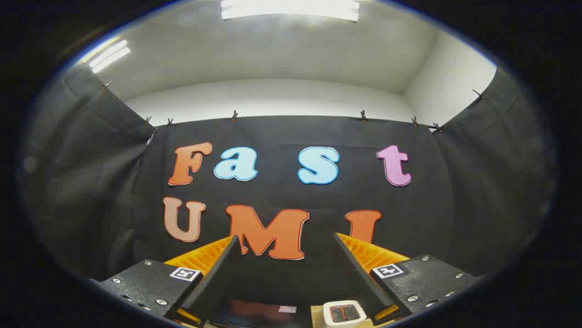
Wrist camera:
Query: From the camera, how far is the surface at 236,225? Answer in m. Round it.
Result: I'd estimate 0.78 m.
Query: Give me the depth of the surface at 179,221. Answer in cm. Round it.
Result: Around 81 cm.
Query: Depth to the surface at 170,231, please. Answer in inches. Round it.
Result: 31 in.
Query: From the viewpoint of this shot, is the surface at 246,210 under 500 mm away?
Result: No
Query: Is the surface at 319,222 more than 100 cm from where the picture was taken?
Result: No
